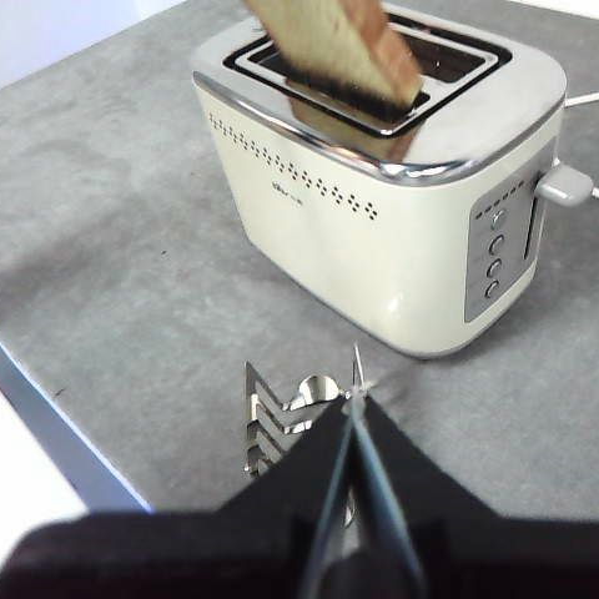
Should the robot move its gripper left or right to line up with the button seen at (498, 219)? Right
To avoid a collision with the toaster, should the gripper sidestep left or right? Left
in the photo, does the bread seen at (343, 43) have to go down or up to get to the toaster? Down
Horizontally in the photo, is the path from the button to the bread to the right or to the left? Left
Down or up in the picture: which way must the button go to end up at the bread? Up
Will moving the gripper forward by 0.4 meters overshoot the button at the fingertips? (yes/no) Yes
